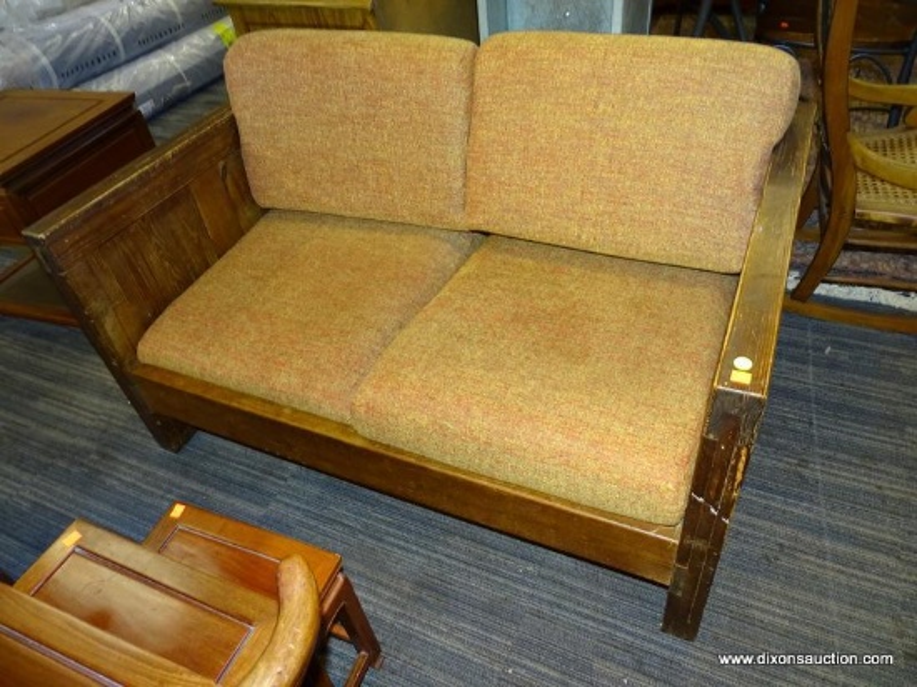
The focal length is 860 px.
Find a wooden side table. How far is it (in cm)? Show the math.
Location: (154, 601)
Edges: (37, 561), (267, 644)
Apparent size = √((267 − 37)² + (644 − 561)²) = 245 px
Actual size ≈ 35.3 cm
Depth = focal length × actual size ÷ apparent size = 860 × 35.3 ÷ 245 = 123.9 cm
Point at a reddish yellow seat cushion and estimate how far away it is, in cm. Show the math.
Location: (557, 374)
Edges: (367, 377), (711, 374)
Apparent size = √((711 − 367)² + (377 − 374)²) = 344 px
Actual size ≈ 58.9 cm
Depth = focal length × actual size ÷ apparent size = 860 × 58.9 ÷ 344 = 147.2 cm
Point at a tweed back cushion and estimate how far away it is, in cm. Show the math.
Location: (627, 144)
Edges: (471, 140), (777, 140)
Apparent size = 777 − 471 = 306 px
Actual size ≈ 56.0 cm
Depth = focal length × actual size ÷ apparent size = 860 × 56.0 ÷ 306 = 157.4 cm
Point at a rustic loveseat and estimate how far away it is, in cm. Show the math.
Location: (469, 277)
Edges: (29, 237), (776, 310)
Apparent size = √((776 − 29)² + (310 − 237)²) = 751 px
Actual size ≈ 140.3 cm
Depth = focal length × actual size ÷ apparent size = 860 × 140.3 ÷ 751 = 160.7 cm
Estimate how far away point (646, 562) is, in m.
1.399
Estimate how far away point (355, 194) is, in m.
1.840
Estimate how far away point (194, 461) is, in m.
1.949
